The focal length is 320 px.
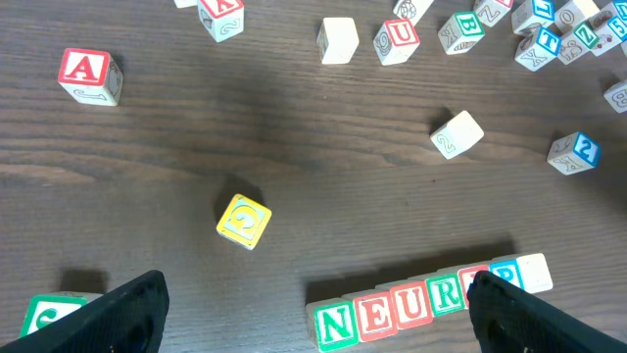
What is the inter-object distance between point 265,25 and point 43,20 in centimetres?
18.5

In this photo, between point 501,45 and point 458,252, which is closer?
point 458,252

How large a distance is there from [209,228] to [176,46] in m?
0.17

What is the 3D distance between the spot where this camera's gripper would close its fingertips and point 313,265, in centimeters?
16.8

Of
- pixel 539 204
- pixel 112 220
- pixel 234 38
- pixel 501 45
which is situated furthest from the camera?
pixel 501 45

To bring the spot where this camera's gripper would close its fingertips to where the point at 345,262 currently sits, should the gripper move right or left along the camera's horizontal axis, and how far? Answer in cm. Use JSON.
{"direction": "right", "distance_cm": 2.5}

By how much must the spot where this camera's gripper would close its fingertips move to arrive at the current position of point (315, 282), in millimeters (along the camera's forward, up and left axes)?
(160, -51, -1)

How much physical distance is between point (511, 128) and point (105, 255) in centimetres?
40.0

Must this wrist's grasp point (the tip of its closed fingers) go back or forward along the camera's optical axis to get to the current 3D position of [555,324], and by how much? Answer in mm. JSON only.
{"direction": "back", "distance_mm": 32}

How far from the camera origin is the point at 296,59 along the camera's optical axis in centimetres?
30.9

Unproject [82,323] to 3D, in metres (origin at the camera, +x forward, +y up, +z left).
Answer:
(0.063, -0.029, 0.047)

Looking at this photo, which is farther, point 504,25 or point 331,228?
point 504,25

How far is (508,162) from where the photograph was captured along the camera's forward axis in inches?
13.09

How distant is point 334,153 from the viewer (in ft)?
0.95

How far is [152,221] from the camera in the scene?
24.1cm

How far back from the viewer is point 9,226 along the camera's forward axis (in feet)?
0.72

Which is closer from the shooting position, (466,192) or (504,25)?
(466,192)

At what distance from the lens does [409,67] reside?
1.107 ft

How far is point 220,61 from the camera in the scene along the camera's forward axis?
29.0 cm

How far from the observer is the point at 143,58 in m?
0.27

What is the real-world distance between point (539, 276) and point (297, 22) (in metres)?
0.32

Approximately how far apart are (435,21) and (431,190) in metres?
0.20

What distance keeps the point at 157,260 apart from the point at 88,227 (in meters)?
0.05

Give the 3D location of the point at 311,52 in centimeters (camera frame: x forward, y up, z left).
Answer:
(31.4, 12.4, 0.5)

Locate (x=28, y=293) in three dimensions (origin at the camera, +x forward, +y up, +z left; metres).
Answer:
(0.211, -0.078, 0.193)

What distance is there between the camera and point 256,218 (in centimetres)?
22.9

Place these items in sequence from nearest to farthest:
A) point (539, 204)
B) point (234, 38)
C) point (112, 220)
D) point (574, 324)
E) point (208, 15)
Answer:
1. point (574, 324)
2. point (112, 220)
3. point (208, 15)
4. point (234, 38)
5. point (539, 204)
